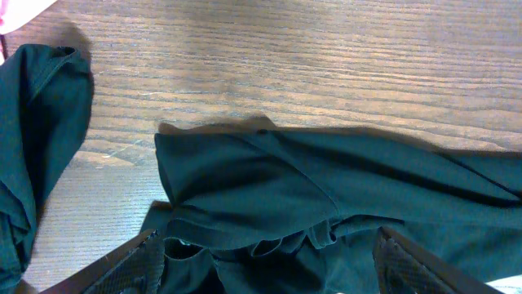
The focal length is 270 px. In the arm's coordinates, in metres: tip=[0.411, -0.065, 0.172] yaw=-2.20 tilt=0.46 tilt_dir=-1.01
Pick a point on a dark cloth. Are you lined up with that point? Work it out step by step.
Dark cloth: at (46, 82)
Spot straight below the gripper: (232, 178)
Gap right in the picture ≈ -0.141 m
Gap up in the picture ≈ 0.079 m
Picture right, in the arm's axes = (cos(yaw), sin(yaw)) = (cos(-2.20), sin(-2.20)) = (-0.589, -0.808)
Picture up, in the arm's axes = (-sin(yaw), cos(yaw)) = (0.808, -0.589)
Move = gap right × picture right + gap up × picture up = -0.141 × (-0.589, -0.808) + 0.079 × (0.808, -0.589) = (0.147, 0.067) m
Target = tip + move = (0.411, -0.065) + (0.147, 0.067) = (0.558, 0.002) m
Distance to move = √(0.147² + 0.067²) = 0.162 m
Lined up (within 0.02 m)? 0.162 ≥ 0.02, so no
